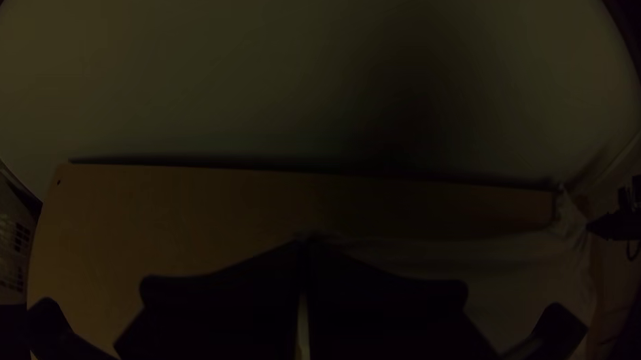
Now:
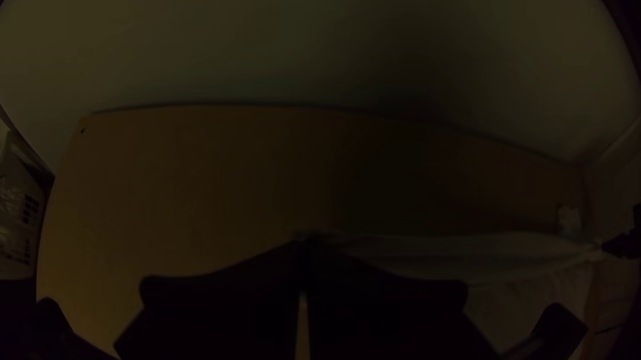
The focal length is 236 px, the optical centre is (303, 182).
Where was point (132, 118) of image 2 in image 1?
[105, 174]
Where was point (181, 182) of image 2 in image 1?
[156, 261]
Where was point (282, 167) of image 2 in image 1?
[266, 249]
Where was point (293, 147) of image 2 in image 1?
[279, 222]
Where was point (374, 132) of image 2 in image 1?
[375, 197]
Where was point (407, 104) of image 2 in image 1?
[414, 158]
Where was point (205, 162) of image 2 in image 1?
[180, 239]
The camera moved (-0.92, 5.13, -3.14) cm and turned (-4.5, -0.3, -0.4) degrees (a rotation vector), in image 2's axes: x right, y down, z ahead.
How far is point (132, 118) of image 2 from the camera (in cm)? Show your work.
In image 1: (105, 174)
Lens distortion: too large to triangulate
Estimated depth: about 21.8 cm
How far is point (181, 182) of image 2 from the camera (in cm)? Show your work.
In image 1: (156, 261)
Lens distortion: too large to triangulate
Estimated depth: about 19.4 cm
